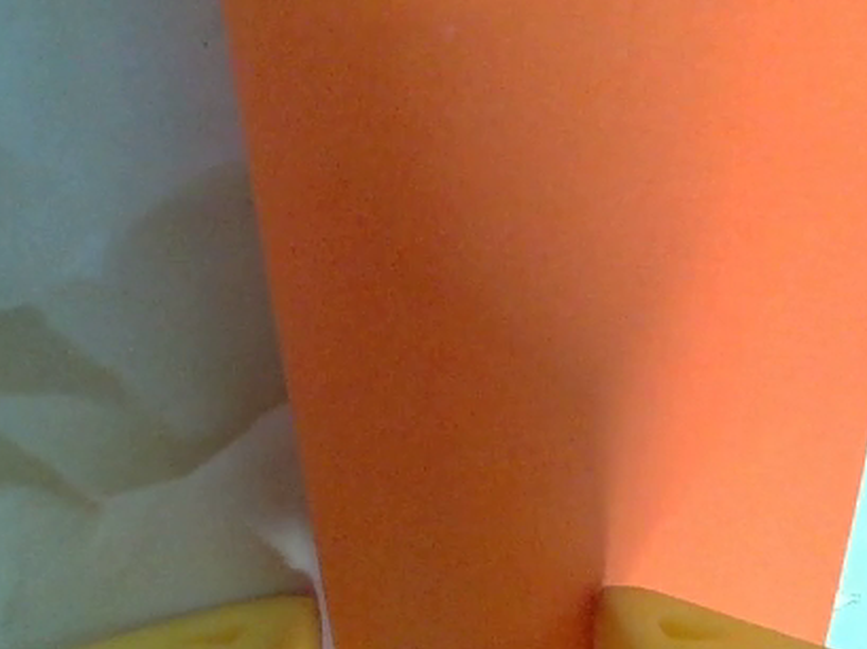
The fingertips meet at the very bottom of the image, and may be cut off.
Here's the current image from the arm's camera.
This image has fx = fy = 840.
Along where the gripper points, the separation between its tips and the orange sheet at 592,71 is 10 mm.
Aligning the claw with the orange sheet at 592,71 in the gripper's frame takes 13 mm right and 59 mm up.
